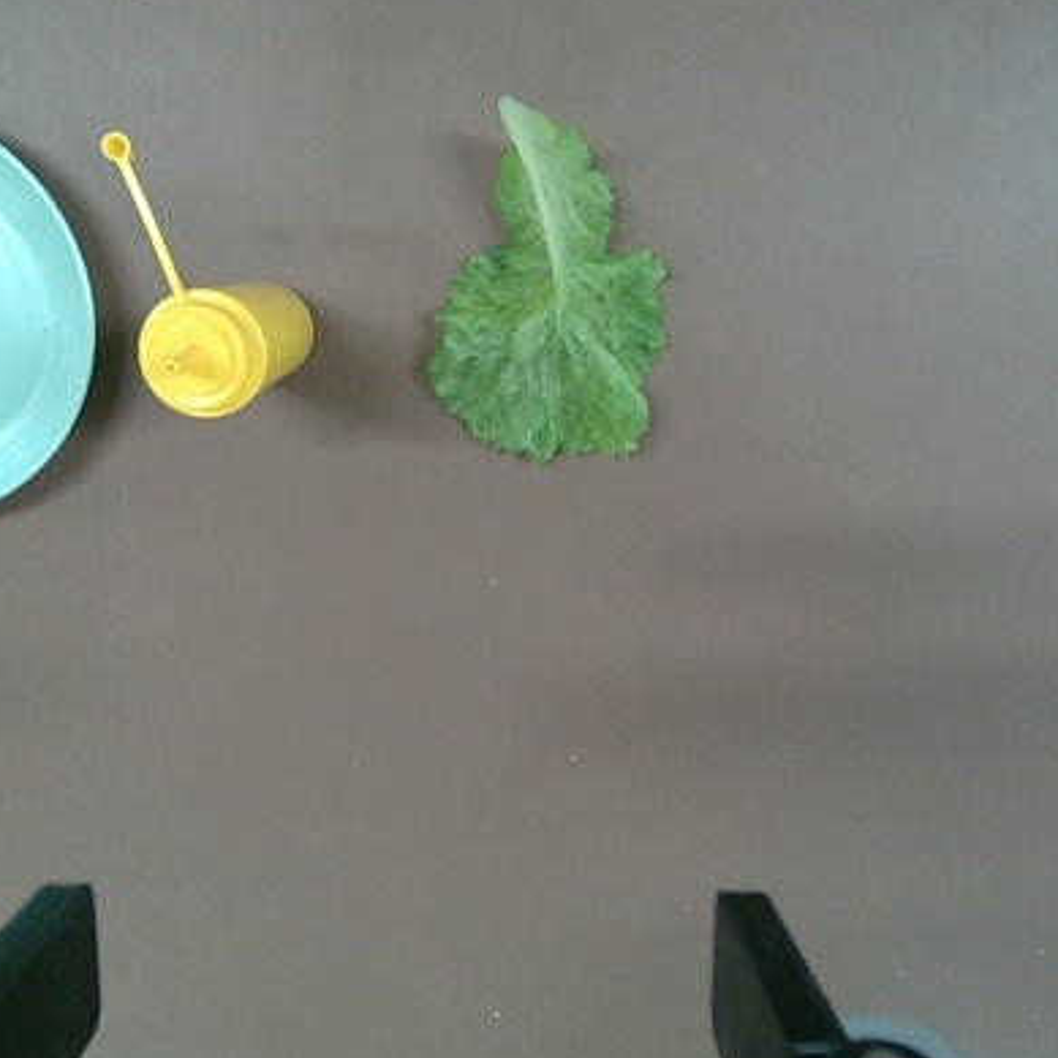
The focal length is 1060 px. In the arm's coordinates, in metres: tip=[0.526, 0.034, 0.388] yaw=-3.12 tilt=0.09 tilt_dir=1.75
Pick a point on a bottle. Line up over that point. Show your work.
Bottle: pixel (229, 344)
Where the gripper would land: (445, 493)
Offset right in the image ≈ -0.074 m
Offset up in the image ≈ 0.081 m
Image right, in the arm's axes = (cos(yaw), sin(yaw)) = (cos(-3.12), sin(-3.12)) = (-1.000, -0.022)
Image up, in the arm's axes = (-sin(yaw), cos(yaw)) = (0.022, -1.000)
Move = offset right × image right + offset up × image up = -0.074 × (-1.000, -0.022) + 0.081 × (0.022, -1.000) = (0.076, -0.079) m
New position = tip + move = (0.526, 0.034) + (0.076, -0.079) = (0.602, -0.045) m
Distance to move = √(0.076² + (-0.079)²) = 0.110 m
Lined up to begin with (within 0.02 m)? 0.110 ≥ 0.02, so no
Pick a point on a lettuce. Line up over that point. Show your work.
Lettuce: pixel (556, 322)
Where the gripper would land: (445, 493)
Offset right in the image ≈ 0.054 m
Offset up in the image ≈ 0.086 m
Image right, in the arm's axes = (cos(yaw), sin(yaw)) = (cos(-3.12), sin(-3.12)) = (-1.000, -0.022)
Image up, in the arm's axes = (-sin(yaw), cos(yaw)) = (0.022, -1.000)
Move = offset right × image right + offset up × image up = 0.054 × (-1.000, -0.022) + 0.086 × (0.022, -1.000) = (-0.052, -0.087) m
New position = tip + move = (0.526, 0.034) + (-0.052, -0.087) = (0.474, -0.053) m
Distance to move = √((-0.052)² + (-0.087)²) = 0.101 m
Lined up to begin with (within 0.02 m)? 0.101 ≥ 0.02, so no
